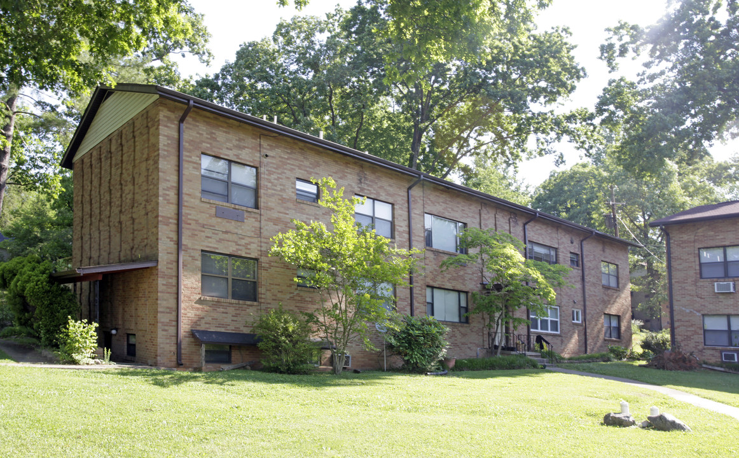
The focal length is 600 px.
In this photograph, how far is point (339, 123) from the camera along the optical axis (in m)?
39.2

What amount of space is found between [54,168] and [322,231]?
16393 millimetres

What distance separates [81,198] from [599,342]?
2614 centimetres

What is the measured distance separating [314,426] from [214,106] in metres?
10.4

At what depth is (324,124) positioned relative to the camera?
3784 cm

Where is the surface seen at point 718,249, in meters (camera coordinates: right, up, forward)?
(16.66, -0.99, 28.77)

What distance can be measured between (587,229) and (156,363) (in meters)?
24.3

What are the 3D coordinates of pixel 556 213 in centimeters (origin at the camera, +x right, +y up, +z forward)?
(1742, 145, 5612)

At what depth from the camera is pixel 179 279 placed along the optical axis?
1524 centimetres

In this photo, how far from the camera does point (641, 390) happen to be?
16.1 meters

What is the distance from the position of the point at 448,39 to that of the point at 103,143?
1256 centimetres

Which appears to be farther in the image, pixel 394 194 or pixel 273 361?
pixel 394 194

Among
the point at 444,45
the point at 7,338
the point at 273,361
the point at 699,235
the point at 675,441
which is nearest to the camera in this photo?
the point at 675,441

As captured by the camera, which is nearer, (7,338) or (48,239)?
(7,338)

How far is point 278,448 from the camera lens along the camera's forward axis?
24.8 ft

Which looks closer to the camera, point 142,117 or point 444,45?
point 444,45

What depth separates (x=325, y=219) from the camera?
63.8 feet

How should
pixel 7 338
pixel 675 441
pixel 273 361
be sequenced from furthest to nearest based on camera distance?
pixel 7 338, pixel 273 361, pixel 675 441

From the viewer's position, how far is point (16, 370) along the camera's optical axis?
1180 cm

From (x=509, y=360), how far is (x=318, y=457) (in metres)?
16.2

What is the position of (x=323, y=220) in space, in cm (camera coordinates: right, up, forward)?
(-148, 27, 1933)

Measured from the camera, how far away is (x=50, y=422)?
7844mm

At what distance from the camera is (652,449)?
27.0 feet
